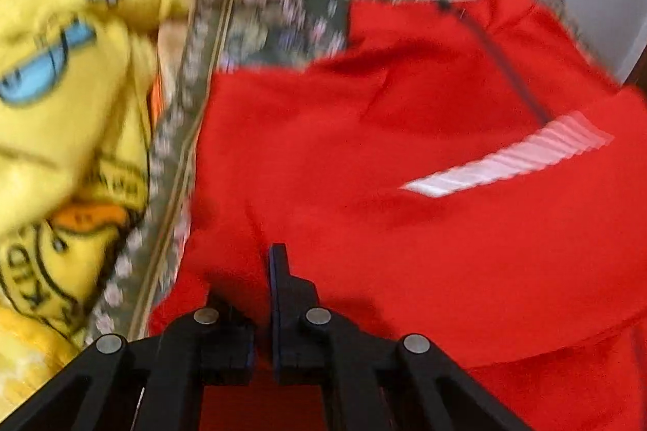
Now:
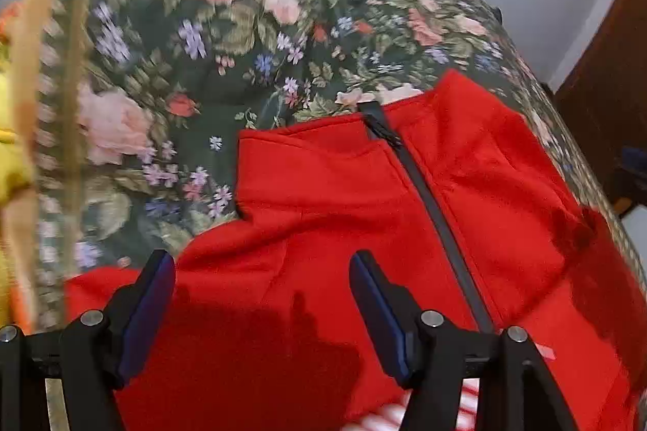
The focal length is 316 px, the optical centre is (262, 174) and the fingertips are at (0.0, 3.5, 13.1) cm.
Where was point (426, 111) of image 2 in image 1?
[481, 0]
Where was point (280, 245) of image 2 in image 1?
[384, 66]
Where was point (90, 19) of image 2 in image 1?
out of view
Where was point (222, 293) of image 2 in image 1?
[341, 88]
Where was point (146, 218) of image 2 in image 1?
[278, 46]
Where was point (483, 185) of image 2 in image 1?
[524, 42]
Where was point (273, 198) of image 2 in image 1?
[377, 38]
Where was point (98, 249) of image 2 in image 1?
[239, 59]
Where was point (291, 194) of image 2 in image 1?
[389, 32]
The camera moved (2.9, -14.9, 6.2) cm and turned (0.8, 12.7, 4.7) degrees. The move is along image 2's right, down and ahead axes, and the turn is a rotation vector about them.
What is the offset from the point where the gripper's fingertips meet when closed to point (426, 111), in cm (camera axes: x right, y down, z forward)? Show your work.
In image 1: (481, 0)
Lens distortion: too large to triangulate
Depth ≈ 22.7 cm
Right of the camera ≈ 13.3 cm
Down from the camera ≈ -5.1 cm
From the fingertips = (right, down, depth) - fingertips = (13.3, -5.1, 22.7) - (0.0, 3.5, 13.1) = (13.3, -8.6, 9.6) cm
Between the fingers? no
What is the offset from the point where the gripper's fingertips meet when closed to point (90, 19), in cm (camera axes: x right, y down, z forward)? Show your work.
In image 1: out of view, so can't triangulate
Depth ≈ 17.0 cm
Right of the camera ≈ -11.5 cm
Down from the camera ≈ -10.4 cm
From the fingertips = (right, down, depth) - fingertips = (-11.5, -10.4, 17.0) - (0.0, 3.5, 13.1) = (-11.5, -13.9, 3.9) cm
Between the fingers? no
